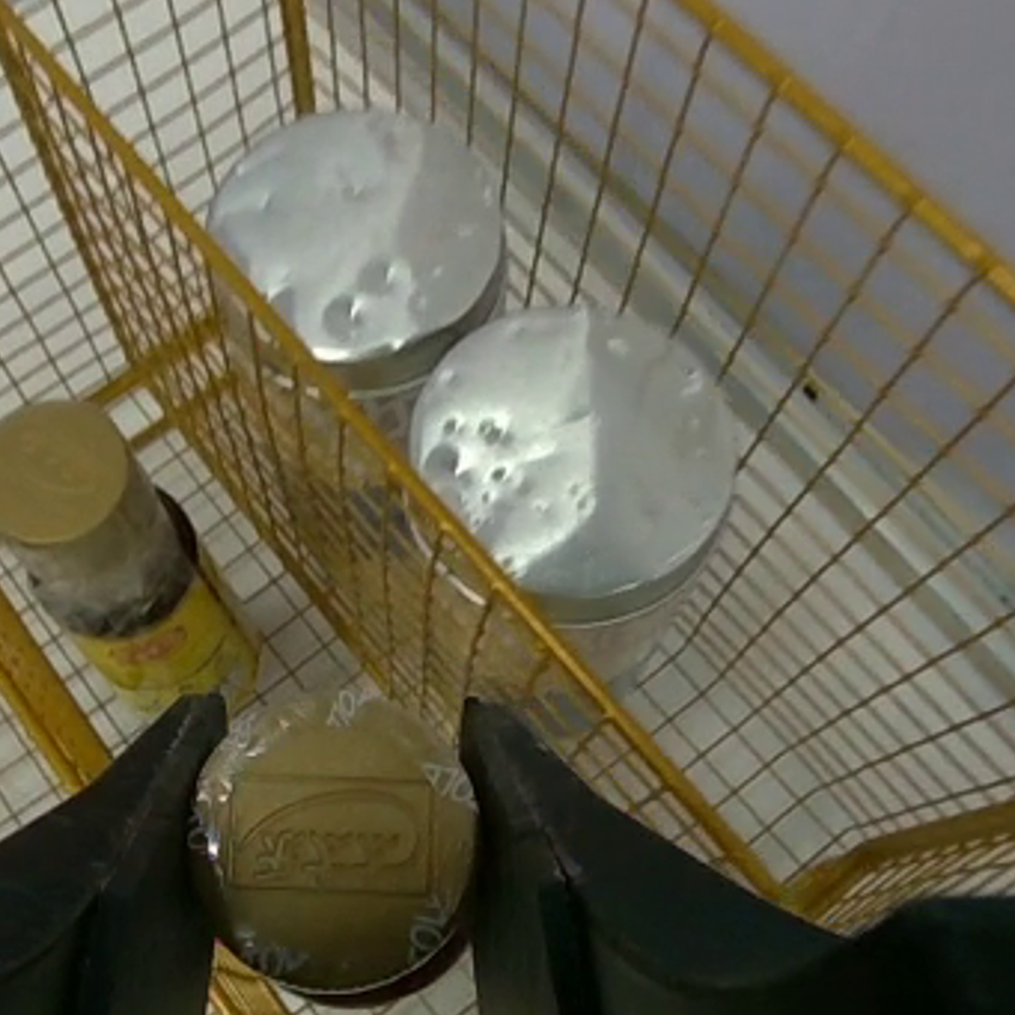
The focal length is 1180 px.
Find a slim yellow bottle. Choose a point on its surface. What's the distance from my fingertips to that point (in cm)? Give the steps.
Where the fingertips would meet: at (341, 725), depth ~ 14.9 cm
Slim yellow bottle: at (331, 858), depth ~ 10.8 cm
Forward = object depth - fingertip depth = 10.8 - 14.9 = -4.1 cm
Right of the fingertips ~ -0.1 cm
Down from the fingertips ~ 0.7 cm
Straight-line distance = sqrt(forward**2 + right**2 + down**2) = sqrt((-4.1)**2 + (-0.1)**2 + 0.7**2) = 4.2 cm
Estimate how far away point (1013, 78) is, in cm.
30.6
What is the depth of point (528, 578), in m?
0.19
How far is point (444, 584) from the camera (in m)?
0.21
